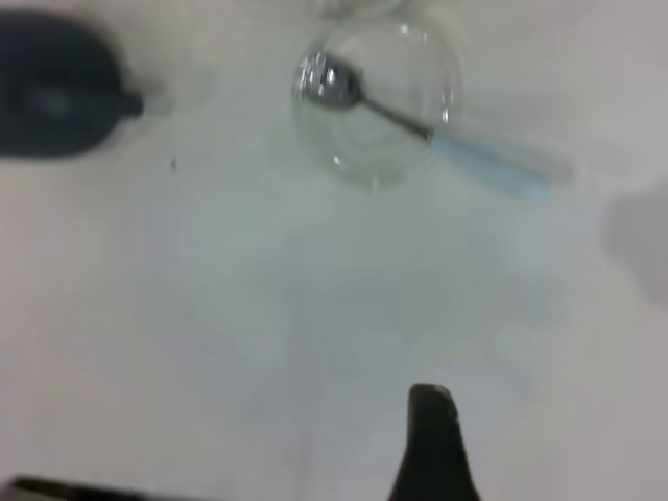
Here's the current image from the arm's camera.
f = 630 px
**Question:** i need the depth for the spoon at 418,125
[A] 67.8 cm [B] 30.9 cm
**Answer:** [B]

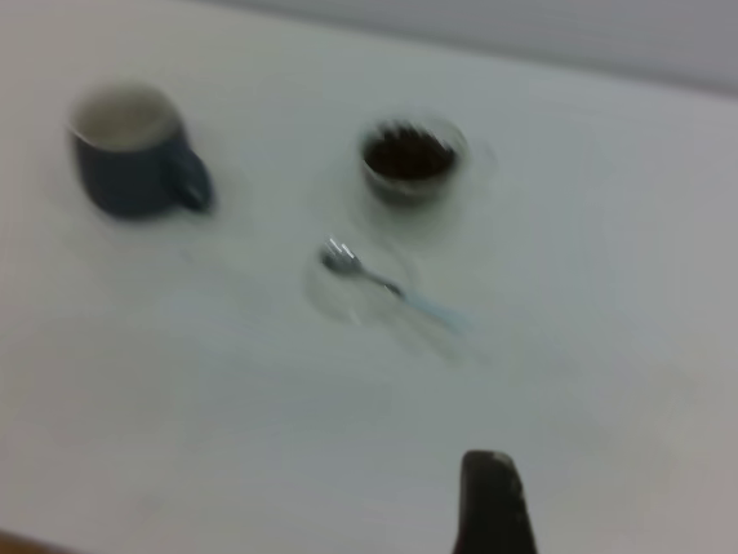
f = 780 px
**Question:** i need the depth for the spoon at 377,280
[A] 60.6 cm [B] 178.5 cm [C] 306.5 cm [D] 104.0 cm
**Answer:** [A]

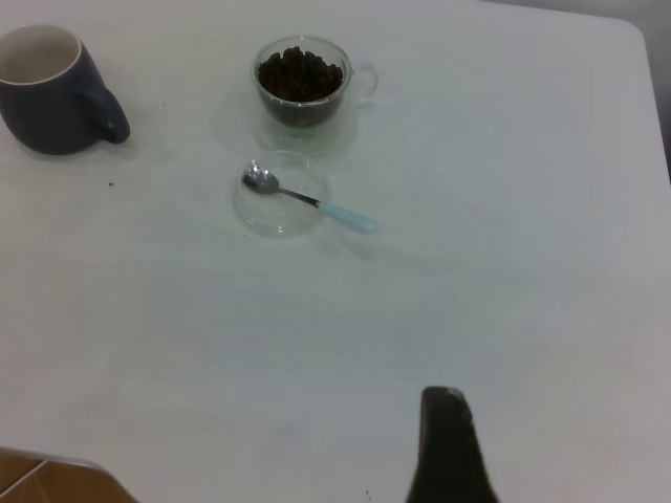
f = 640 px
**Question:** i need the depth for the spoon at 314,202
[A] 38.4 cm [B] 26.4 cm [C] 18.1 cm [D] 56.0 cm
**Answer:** [D]

